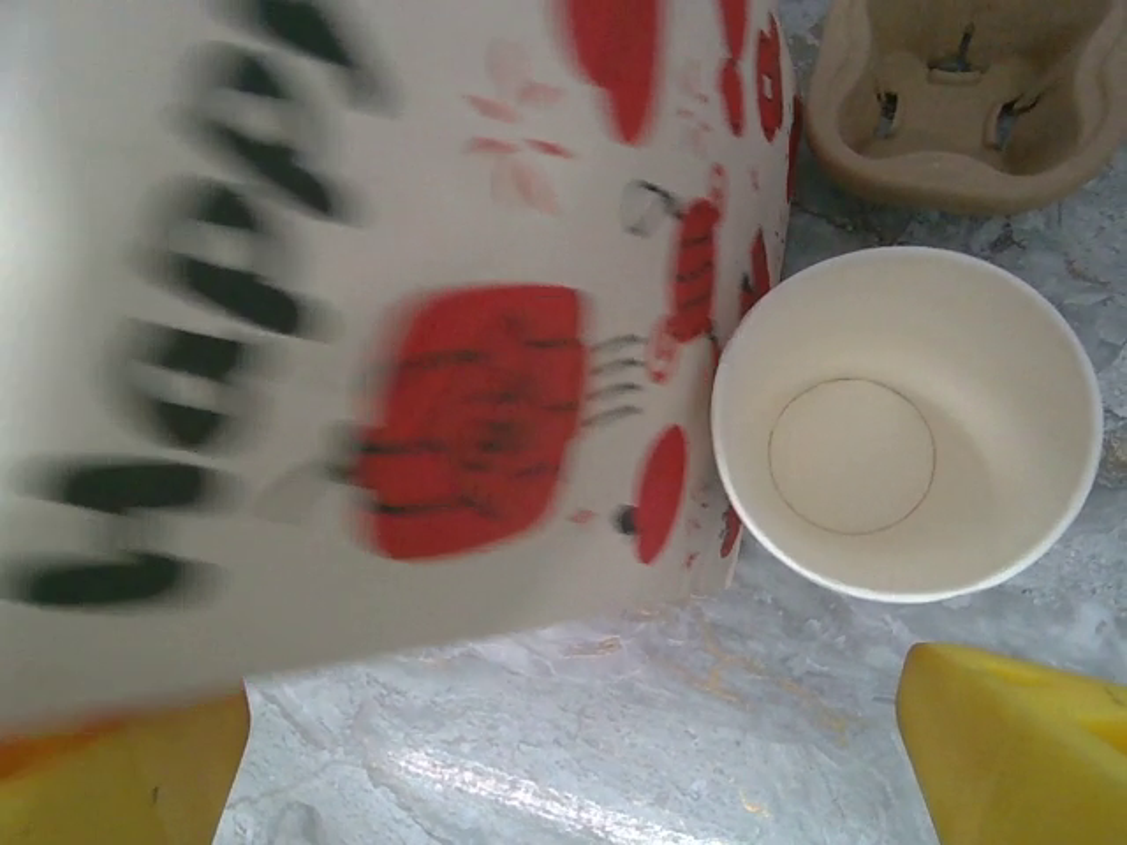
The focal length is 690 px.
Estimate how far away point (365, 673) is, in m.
0.34
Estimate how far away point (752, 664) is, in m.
0.29
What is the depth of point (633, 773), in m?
0.30
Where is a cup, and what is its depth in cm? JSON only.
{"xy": [909, 412], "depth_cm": 26.0}
